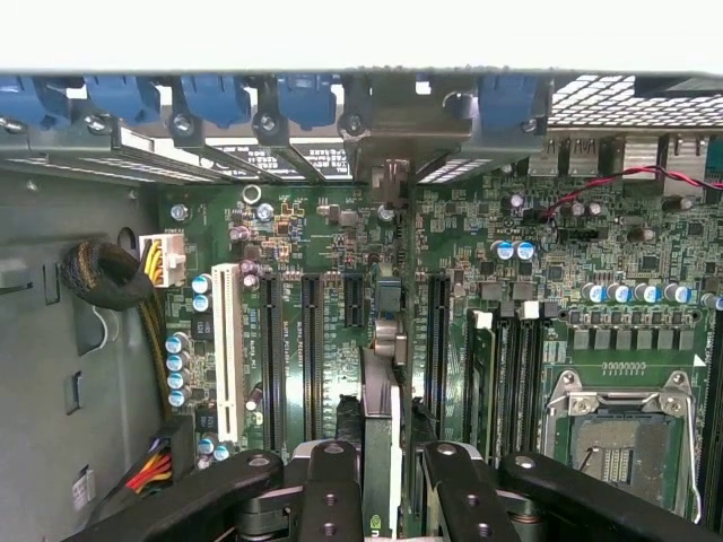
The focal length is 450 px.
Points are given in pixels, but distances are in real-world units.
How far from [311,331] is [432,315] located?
6.0 cm

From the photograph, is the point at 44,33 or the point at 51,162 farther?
the point at 51,162

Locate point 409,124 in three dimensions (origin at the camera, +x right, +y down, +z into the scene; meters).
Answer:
(0.011, -0.035, 0.103)

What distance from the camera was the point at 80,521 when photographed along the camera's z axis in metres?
0.172

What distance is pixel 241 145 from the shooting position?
0.112 metres

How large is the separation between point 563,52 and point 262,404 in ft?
0.677

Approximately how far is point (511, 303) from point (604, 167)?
0.241 feet

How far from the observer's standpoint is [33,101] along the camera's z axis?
0.092 meters

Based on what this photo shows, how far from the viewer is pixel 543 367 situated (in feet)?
0.736

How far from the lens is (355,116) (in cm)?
10.4

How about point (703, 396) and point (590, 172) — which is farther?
point (703, 396)

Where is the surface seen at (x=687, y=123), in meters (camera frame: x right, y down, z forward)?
(0.125, -0.059, 0.169)

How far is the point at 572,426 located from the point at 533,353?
44 mm

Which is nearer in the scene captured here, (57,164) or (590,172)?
(57,164)

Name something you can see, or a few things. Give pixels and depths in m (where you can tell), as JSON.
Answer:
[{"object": "gpu", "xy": [381, 417]}, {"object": "motherboard", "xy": [634, 272], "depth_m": 0.218}]

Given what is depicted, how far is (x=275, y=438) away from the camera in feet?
0.748

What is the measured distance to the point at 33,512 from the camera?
0.485 ft

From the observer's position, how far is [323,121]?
0.324 ft
